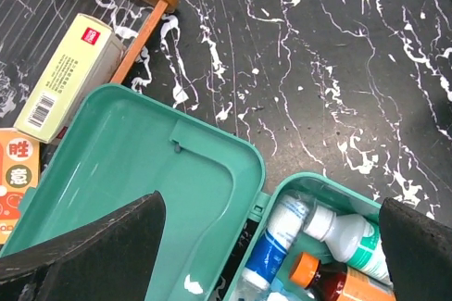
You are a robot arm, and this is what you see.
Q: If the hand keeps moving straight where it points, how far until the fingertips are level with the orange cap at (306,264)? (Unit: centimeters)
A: Roughly 5.0 cm ahead of the tips.
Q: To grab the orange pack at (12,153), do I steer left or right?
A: Easy: left.
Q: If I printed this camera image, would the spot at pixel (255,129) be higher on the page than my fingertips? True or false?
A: True.
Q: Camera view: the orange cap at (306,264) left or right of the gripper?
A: Right.
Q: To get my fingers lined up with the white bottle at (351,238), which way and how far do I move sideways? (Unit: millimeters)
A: It comes to 68 mm to the right.
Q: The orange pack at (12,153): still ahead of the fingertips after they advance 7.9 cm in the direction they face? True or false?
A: True
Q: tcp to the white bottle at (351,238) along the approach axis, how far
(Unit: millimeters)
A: 67 mm ahead.
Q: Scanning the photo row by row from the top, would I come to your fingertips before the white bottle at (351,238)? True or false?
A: True.
